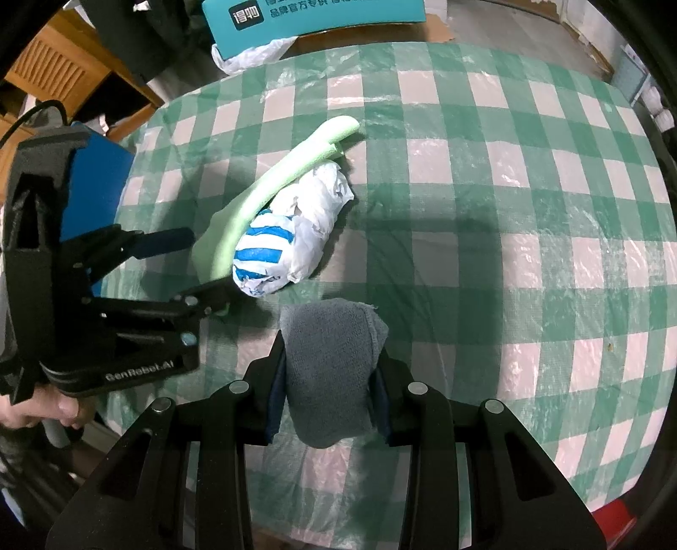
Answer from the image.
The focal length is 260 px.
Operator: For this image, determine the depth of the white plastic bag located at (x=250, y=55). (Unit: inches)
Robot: about 12.1 in
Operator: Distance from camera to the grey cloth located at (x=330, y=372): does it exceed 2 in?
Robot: yes
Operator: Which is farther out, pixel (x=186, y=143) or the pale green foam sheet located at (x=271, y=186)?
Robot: pixel (x=186, y=143)
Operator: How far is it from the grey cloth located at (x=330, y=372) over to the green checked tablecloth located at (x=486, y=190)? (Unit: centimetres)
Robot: about 14.8 cm
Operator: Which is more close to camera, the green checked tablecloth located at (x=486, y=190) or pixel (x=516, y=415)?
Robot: pixel (x=516, y=415)
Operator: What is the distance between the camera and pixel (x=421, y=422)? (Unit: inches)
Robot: about 2.4 in
